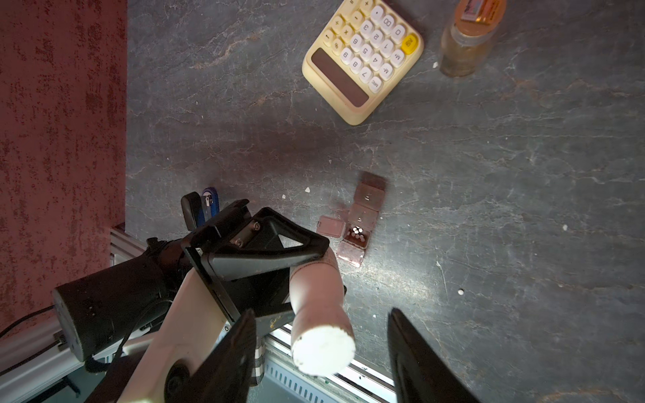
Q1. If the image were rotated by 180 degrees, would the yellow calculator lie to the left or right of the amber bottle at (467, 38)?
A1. right

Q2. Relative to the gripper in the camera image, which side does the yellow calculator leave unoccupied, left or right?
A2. left

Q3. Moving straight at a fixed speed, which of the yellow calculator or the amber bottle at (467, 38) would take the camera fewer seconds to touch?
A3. the amber bottle

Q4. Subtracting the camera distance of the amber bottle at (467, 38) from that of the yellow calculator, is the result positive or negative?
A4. positive

